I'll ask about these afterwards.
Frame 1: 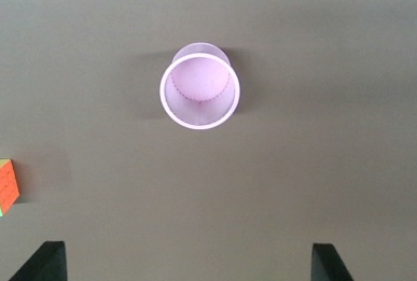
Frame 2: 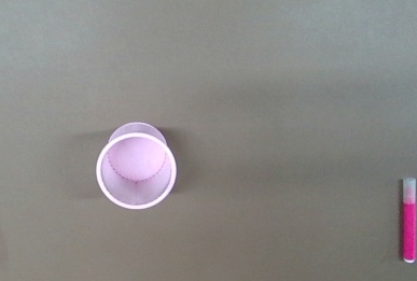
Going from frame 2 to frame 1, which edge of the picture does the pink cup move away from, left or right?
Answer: left
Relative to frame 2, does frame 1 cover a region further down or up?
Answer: down
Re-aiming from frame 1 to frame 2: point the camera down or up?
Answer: up
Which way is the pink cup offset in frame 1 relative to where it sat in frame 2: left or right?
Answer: right
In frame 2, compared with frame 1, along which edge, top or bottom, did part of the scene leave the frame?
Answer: bottom
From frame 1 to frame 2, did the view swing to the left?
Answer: no
